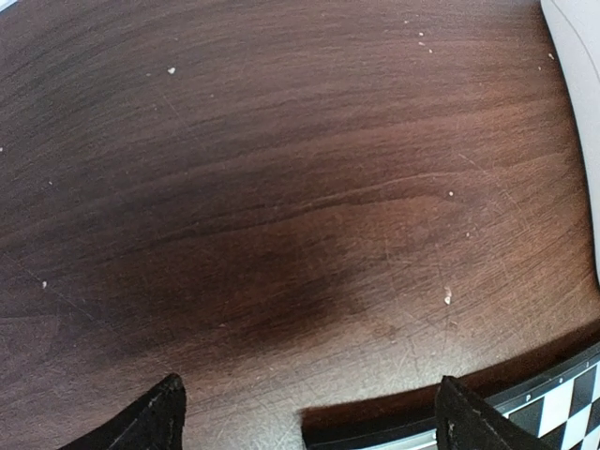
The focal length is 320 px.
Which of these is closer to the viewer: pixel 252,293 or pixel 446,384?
pixel 446,384
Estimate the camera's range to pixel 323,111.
0.142 m
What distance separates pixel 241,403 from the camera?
0.126 m
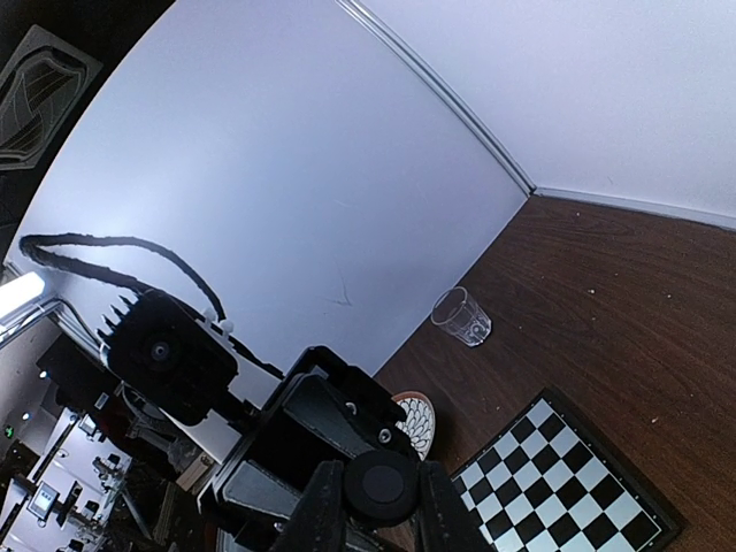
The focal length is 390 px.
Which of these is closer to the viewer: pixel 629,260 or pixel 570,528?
pixel 570,528
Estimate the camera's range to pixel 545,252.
0.711 m
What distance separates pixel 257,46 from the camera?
0.723 m
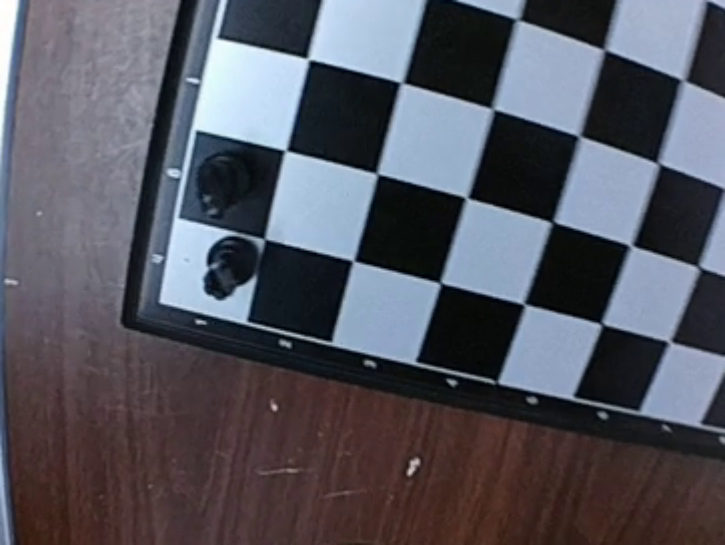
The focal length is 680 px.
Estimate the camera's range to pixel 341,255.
0.234 m
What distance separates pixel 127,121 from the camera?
0.234 m
